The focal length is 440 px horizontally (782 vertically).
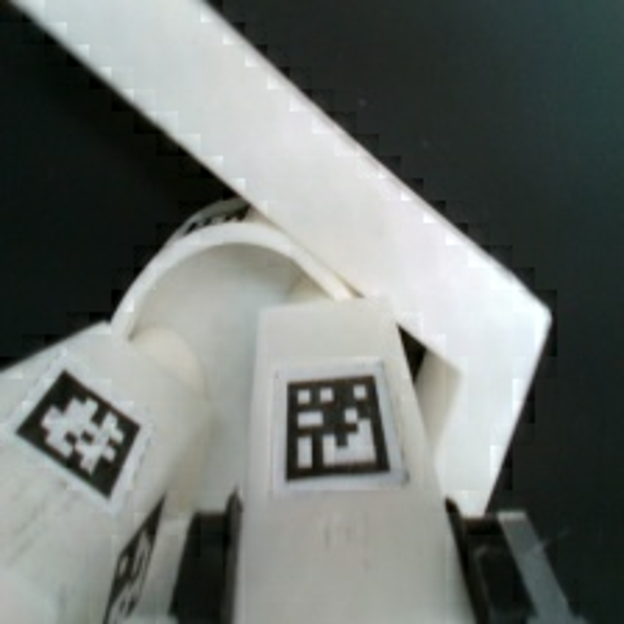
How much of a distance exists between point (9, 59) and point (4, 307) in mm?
49

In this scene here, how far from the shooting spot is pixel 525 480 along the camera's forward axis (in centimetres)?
17.7

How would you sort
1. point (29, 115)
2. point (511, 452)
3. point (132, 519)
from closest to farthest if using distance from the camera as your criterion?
point (132, 519), point (29, 115), point (511, 452)

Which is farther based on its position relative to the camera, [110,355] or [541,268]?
[541,268]

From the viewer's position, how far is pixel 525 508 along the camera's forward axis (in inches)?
7.03

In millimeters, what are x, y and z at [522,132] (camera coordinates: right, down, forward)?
(72, -34, 155)

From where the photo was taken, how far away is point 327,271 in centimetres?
13.3

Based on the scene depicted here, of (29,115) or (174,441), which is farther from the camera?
(29,115)

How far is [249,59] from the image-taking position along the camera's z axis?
12.0 cm

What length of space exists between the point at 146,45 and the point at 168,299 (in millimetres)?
48

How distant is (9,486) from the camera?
90 millimetres

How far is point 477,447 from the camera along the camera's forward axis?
0.142 meters

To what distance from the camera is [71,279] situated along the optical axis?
0.158 meters

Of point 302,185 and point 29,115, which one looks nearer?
point 302,185

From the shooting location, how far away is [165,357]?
146 mm

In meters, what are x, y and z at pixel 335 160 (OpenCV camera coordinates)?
(0.005, -0.024, 0.125)

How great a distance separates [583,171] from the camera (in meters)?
0.158

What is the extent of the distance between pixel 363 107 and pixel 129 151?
8.1 centimetres

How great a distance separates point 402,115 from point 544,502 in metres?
0.106

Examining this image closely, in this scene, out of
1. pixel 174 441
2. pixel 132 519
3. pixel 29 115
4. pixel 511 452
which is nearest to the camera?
pixel 132 519

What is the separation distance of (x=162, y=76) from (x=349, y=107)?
0.062 m

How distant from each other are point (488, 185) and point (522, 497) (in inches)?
2.90

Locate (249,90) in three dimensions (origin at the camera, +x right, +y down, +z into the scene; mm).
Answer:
(-18, -34, 121)
